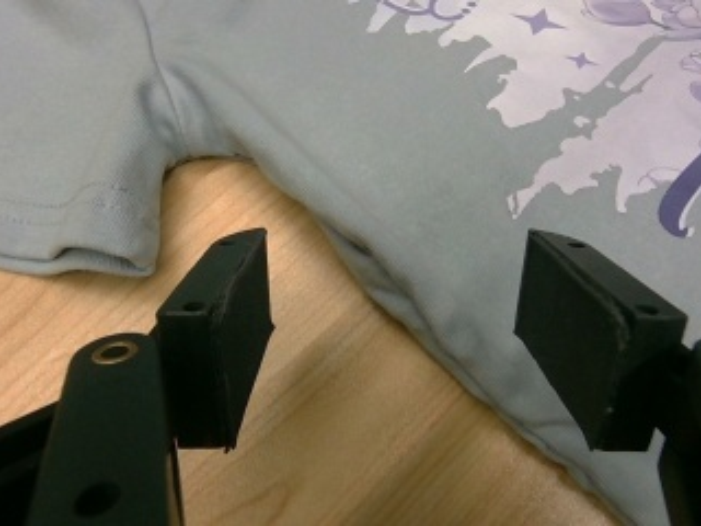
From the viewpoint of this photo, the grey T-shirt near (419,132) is 149 mm away.
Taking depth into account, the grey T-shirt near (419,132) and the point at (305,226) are 48 mm apart.
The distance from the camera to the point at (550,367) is 88 mm.
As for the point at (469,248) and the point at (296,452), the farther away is the point at (469,248).
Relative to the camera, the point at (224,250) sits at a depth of 93 mm.
